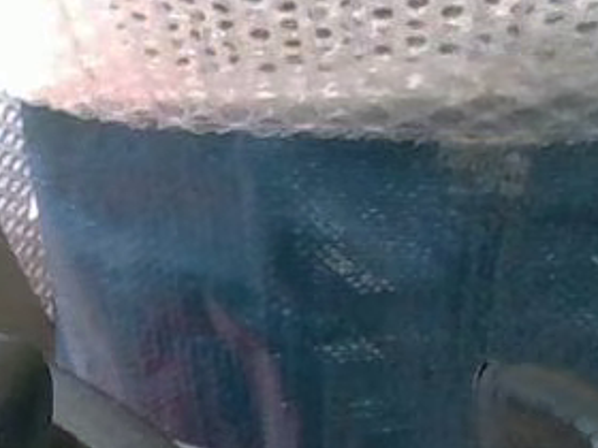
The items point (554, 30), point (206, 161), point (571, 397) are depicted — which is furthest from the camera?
point (206, 161)

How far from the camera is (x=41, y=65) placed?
0.224 m

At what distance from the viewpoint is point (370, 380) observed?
0.272 meters

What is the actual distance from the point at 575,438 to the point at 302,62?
0.137 m

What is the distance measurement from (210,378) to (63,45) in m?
0.131

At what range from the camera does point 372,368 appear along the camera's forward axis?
0.884 ft

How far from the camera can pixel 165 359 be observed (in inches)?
11.73

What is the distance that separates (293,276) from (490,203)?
60 millimetres

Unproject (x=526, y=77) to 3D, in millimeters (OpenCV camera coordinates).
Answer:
(49, -31, 200)

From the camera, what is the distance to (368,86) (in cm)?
20.6

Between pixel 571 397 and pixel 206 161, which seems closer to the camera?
pixel 571 397

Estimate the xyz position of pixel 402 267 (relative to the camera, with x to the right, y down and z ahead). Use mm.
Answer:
(28, 13, 245)

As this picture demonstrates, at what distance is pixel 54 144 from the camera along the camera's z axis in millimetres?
260

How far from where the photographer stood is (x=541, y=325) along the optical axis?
25.1 centimetres

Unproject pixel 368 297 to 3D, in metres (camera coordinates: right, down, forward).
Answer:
(0.019, 0.022, 0.254)

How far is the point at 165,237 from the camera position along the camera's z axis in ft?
0.859

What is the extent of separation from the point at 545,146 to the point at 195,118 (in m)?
0.084

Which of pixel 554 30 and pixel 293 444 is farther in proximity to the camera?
pixel 293 444

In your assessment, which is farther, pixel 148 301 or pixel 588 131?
pixel 148 301

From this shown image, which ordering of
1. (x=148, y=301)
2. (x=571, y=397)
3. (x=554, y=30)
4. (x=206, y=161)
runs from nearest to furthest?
(x=571, y=397) < (x=554, y=30) < (x=206, y=161) < (x=148, y=301)

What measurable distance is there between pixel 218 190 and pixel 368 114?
0.051 meters

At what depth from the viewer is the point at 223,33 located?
7.83 inches

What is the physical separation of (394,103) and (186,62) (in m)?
0.049
